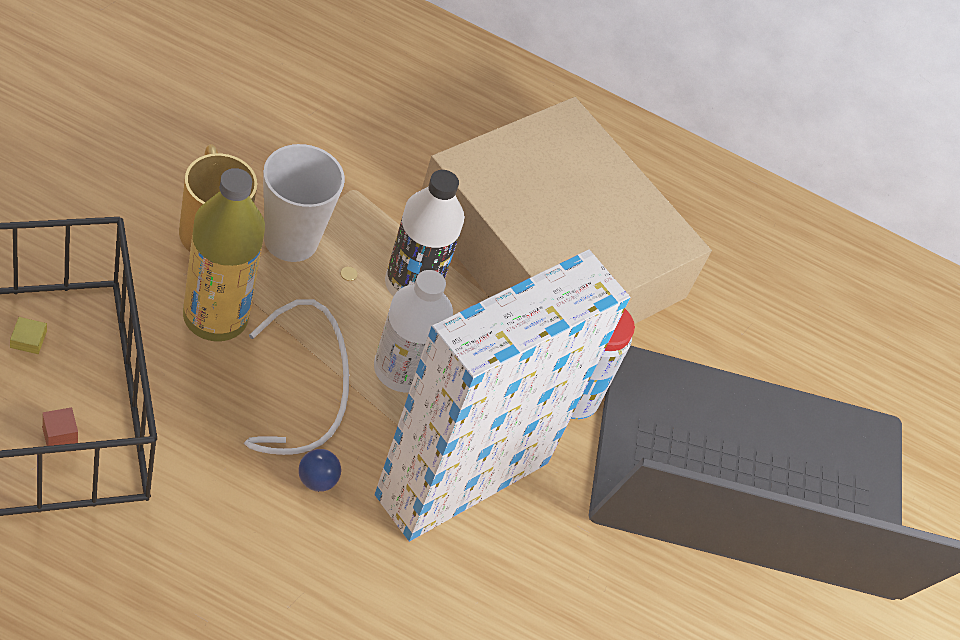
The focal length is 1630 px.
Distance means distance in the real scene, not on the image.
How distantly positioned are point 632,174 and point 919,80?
34.3cm

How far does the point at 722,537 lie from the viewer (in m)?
1.63

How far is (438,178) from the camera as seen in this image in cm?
167.4

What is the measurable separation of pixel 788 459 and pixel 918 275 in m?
0.36

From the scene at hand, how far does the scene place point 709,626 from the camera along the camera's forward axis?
1.64 m

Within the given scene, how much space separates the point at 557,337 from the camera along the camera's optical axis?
1.44 meters

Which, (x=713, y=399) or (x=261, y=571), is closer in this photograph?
(x=261, y=571)

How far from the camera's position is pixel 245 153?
1870 mm

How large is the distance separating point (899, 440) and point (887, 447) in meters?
0.02

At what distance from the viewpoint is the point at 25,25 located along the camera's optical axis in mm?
1909

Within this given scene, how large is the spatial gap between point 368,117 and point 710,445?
1.867ft

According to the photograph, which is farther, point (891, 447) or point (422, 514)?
point (891, 447)

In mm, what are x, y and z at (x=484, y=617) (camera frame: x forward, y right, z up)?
(1595, 4, -292)

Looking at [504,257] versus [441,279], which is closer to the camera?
[441,279]

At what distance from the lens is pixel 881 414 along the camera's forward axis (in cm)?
183.7

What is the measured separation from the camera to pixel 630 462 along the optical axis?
5.656ft

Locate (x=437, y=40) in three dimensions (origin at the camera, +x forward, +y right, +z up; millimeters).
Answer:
(2045, -53, 352)
